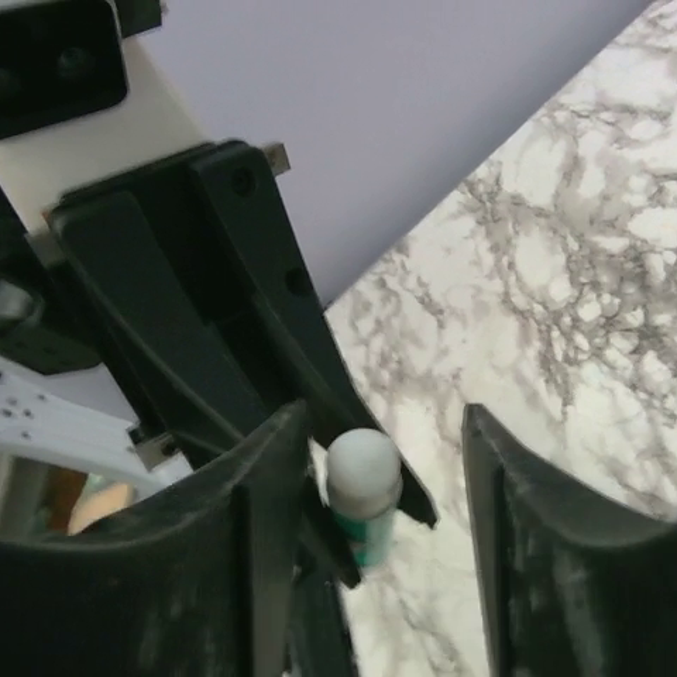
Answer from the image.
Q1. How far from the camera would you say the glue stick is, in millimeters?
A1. 130mm.

